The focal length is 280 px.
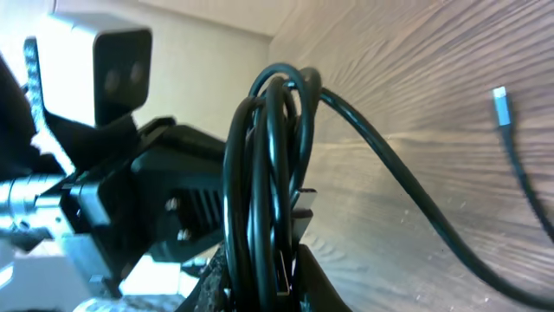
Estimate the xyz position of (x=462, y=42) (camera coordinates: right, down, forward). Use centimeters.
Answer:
(16.7, -9.9, 24.7)

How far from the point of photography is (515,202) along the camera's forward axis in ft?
0.64

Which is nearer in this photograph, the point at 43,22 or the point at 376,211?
the point at 43,22

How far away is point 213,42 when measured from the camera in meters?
0.92

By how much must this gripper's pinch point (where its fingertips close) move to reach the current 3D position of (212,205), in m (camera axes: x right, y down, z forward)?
(-0.033, -0.008, 0.053)

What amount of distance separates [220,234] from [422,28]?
293mm

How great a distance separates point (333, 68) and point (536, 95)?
32.4cm

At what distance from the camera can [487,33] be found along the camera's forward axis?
0.23 m

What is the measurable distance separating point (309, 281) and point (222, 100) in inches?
36.19

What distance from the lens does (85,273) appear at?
13.0cm

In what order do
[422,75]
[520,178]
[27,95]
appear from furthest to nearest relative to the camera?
1. [422,75]
2. [520,178]
3. [27,95]

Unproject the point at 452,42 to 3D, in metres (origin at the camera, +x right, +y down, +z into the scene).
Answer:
(0.164, -0.104, 0.257)

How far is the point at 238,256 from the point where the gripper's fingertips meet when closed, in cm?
2.7

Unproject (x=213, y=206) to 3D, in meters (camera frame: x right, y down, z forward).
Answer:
(-0.032, 0.028, 0.149)

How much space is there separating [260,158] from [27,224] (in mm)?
159

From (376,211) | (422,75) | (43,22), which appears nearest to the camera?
(43,22)

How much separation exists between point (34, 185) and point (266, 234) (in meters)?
0.15

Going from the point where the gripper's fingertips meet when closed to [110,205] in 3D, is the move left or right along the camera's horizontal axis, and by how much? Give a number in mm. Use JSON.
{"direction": "left", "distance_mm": 71}

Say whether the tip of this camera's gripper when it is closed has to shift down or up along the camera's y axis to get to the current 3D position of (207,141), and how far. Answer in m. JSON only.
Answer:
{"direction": "up", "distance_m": 0.042}

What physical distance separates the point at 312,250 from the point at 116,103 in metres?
0.43

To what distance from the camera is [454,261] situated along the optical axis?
0.23 meters

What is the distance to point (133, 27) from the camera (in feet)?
0.41

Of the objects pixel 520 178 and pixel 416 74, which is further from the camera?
pixel 416 74

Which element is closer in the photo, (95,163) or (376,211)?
(95,163)

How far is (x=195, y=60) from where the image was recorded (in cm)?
91.4

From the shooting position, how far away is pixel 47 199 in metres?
0.12

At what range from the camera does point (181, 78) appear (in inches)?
35.73
